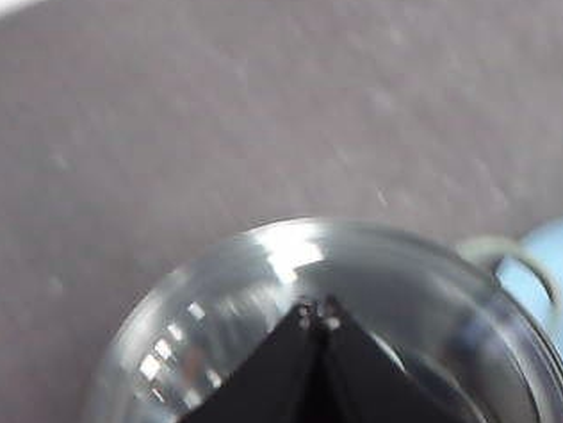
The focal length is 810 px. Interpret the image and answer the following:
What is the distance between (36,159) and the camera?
0.72 metres

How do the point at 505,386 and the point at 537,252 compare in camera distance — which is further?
the point at 537,252

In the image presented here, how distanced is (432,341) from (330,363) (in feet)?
1.25

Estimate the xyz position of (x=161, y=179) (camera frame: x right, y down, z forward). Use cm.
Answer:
(-10.3, -2.8, 69.5)

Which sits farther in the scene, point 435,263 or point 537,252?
point 537,252

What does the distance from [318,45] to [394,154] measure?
0.523 feet

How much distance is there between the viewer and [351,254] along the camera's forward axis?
1.583 ft

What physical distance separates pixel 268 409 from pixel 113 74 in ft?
2.37

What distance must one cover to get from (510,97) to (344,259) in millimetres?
321

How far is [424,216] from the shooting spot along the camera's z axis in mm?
649

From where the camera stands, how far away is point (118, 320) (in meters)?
0.61

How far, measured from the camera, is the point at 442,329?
470 mm

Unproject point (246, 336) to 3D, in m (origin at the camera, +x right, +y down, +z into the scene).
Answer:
(-0.020, 0.072, 0.477)

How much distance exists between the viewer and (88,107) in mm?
754

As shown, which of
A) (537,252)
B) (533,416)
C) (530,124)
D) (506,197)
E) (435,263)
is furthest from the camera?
(530,124)

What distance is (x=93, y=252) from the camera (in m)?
0.65

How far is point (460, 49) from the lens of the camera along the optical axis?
0.77 meters

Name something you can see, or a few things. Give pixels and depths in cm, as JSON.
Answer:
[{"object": "lid", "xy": [218, 327], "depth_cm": 46.9}]
